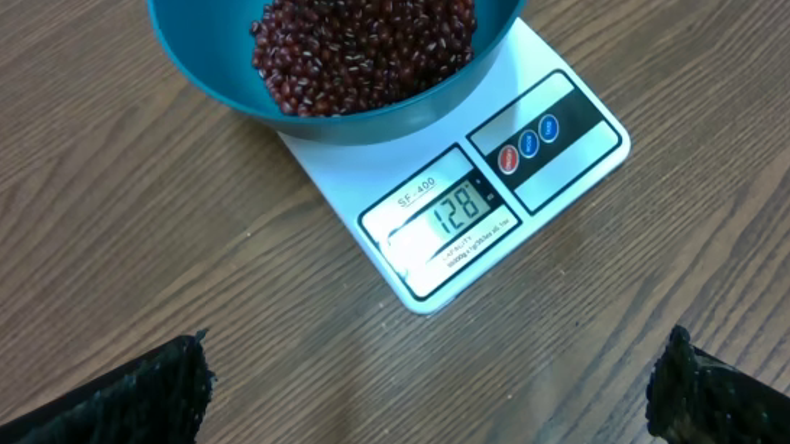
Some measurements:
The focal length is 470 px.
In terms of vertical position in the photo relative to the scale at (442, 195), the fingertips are further down.
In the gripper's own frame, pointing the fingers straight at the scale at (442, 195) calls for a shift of 2 millimeters to the right and 36 millimeters down.
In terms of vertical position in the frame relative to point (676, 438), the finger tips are further up.
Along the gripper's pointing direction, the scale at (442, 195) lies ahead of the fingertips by 153 millimeters.
